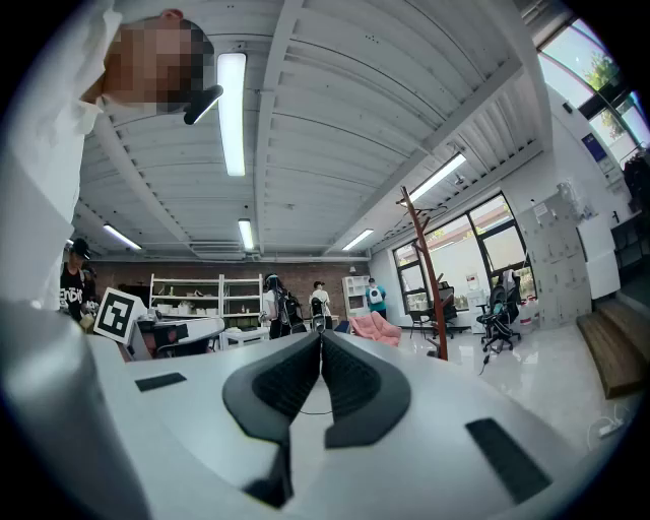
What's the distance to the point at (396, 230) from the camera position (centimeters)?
Somewhere near 437.7 centimeters.
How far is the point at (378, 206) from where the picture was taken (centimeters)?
Its depth is about 275.7 centimeters.
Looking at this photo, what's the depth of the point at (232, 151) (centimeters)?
120.9 centimeters, roughly.
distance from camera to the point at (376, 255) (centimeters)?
Approximately 559.4 centimeters.
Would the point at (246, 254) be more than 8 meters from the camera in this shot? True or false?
false
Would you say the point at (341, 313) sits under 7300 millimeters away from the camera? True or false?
true
